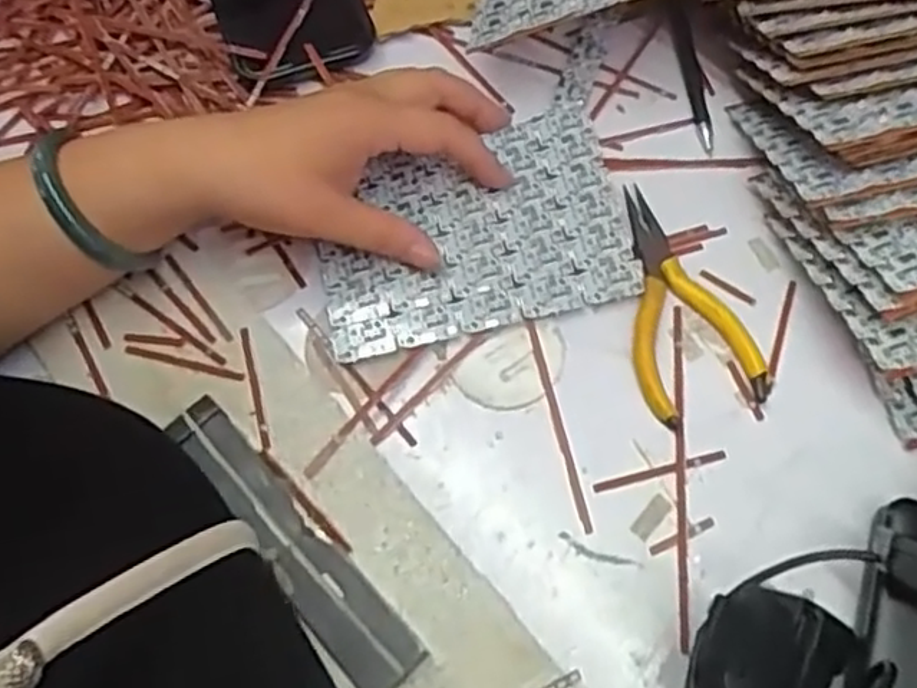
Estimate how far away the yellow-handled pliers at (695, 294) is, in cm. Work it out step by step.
Opposite edges: (625, 187), (761, 405)
Real size across the line of sight ≈ 12.2 cm
Size in pixels = √((761 − 625)² + (405 − 187)²) = 257 px
Focal length ≈ 860 px
Depth = focal length × real size ÷ size in pixels = 860 × 12.2 ÷ 257 = 40.8 cm
